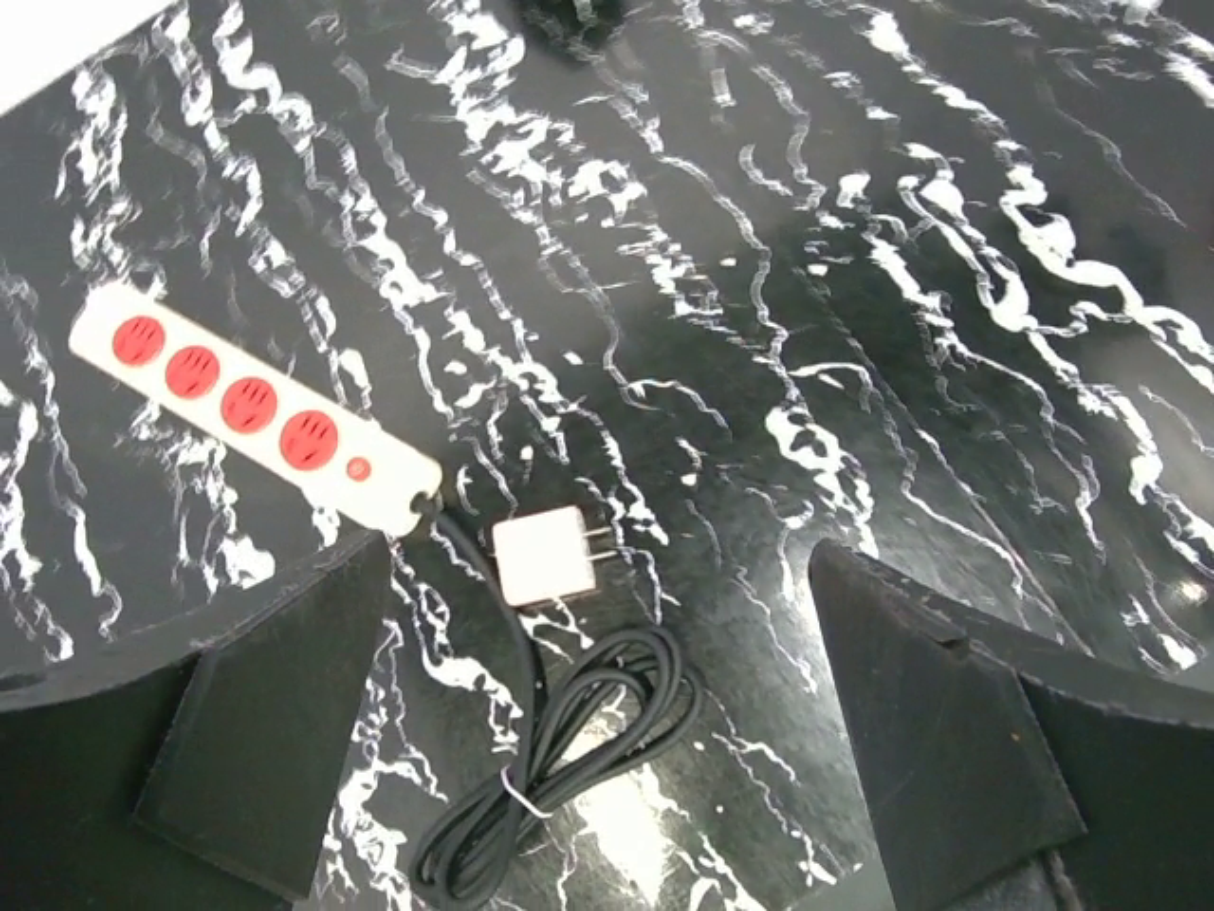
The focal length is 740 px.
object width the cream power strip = 49 mm.
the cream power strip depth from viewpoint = 411 mm.
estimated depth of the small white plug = 367 mm.
